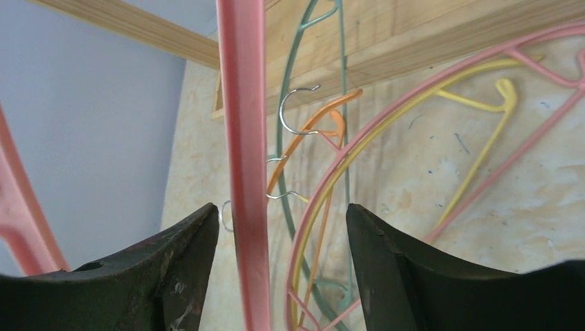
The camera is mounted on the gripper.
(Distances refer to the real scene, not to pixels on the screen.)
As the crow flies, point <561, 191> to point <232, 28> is 0.261 metres.
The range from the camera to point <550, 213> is 0.223 metres.
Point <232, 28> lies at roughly 0.096 metres from the camera.
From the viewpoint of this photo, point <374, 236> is 0.104 metres away.
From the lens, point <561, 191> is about 0.221 metres away.
